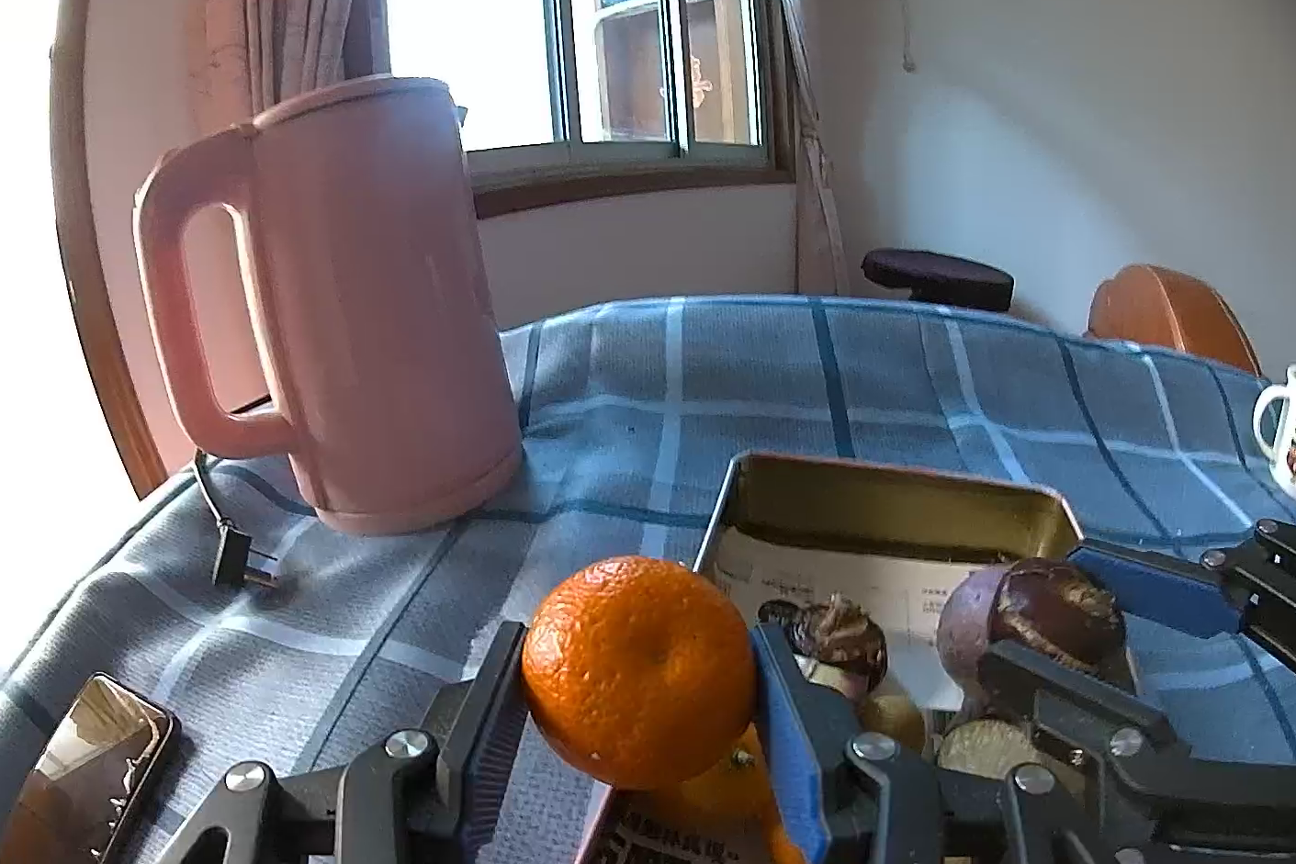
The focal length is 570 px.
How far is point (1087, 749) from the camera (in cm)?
7.6
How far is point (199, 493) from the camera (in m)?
0.271
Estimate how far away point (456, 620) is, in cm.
21.9
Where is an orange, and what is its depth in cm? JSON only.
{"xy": [636, 659], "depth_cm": 9.5}
